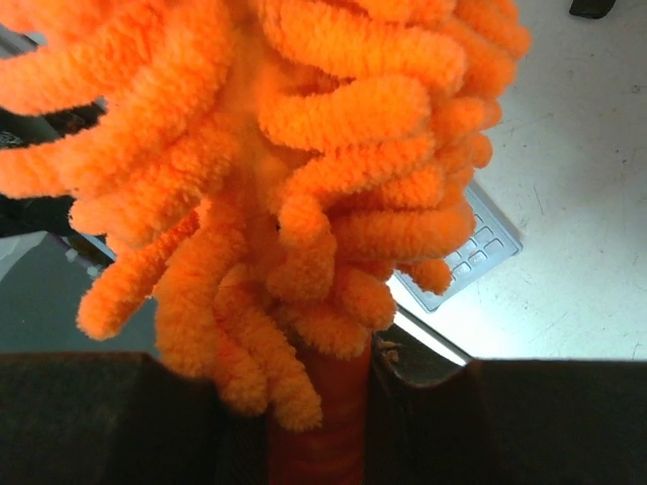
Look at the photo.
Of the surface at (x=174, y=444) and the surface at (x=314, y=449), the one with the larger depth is the surface at (x=314, y=449).
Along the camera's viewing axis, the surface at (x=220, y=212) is 7 cm out.
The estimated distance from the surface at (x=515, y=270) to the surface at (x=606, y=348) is 8 cm.
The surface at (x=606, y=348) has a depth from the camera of 28 cm.
